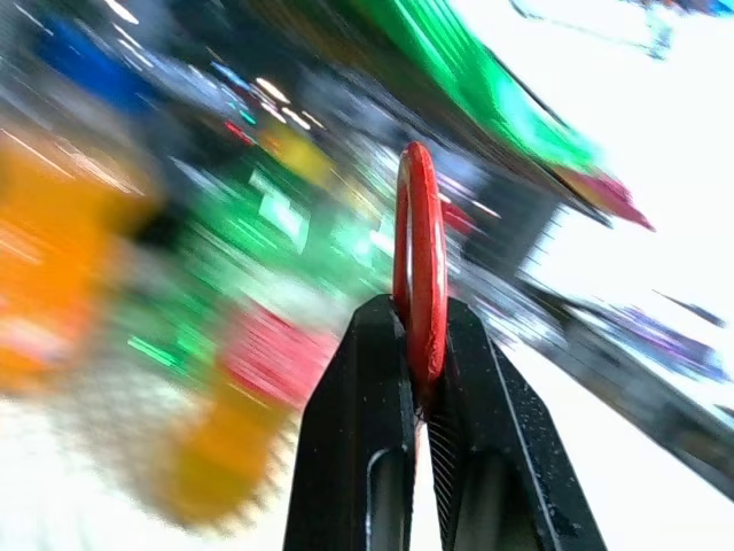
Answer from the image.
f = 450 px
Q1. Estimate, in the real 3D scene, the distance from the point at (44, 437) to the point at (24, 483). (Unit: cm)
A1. 2.4 cm

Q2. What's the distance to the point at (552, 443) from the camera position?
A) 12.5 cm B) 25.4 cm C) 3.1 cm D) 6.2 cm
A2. D) 6.2 cm

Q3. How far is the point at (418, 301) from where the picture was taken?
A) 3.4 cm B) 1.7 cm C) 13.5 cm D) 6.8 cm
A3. D) 6.8 cm

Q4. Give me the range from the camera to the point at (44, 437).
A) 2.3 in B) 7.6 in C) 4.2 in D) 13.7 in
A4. B) 7.6 in

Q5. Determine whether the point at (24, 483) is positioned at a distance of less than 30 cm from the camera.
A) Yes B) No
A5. A) Yes

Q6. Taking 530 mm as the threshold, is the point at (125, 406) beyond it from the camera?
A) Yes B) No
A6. B) No

